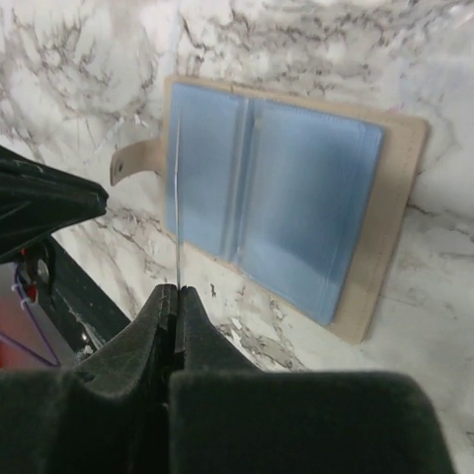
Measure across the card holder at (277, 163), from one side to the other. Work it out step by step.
Physical size ≈ 9.5 cm
Edge pixels: (238, 268), (280, 102)
Size in pixels = √((280 − 238)² + (268 − 102)²) = 171 px
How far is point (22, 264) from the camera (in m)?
0.57
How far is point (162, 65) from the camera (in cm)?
27.0
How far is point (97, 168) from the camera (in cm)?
36.7
